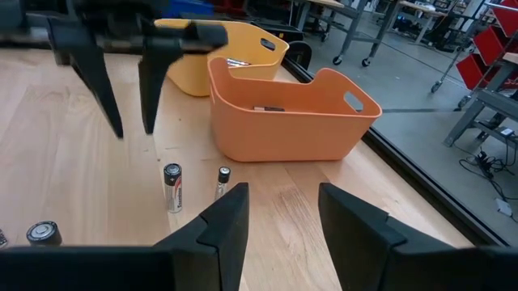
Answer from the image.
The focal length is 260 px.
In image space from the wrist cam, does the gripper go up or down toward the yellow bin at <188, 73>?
up
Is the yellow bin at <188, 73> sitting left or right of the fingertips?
left
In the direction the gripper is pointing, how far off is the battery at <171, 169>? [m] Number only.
0.096
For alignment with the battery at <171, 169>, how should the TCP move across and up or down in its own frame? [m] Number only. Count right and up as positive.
-0.082, -0.036
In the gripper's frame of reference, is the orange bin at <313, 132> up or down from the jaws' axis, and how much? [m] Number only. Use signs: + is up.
-0.032
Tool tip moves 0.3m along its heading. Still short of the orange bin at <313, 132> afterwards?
Nope
